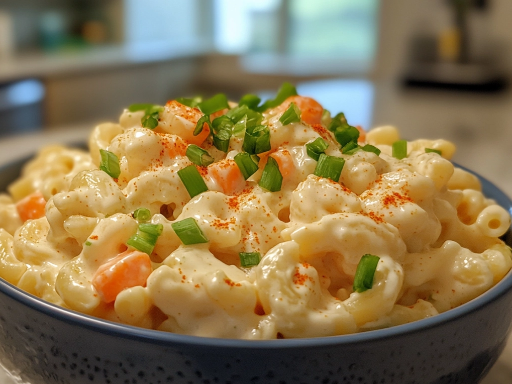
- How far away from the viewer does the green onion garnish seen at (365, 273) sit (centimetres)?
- Around 24.0cm.
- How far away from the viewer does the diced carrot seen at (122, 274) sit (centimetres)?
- Around 24.0cm.
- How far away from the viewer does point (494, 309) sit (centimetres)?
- Around 22.9cm.
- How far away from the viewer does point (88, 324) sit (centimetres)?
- Around 21.6cm.
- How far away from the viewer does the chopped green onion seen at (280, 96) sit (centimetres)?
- Around 32.1cm.
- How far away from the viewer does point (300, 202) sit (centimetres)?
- Around 26.0cm.
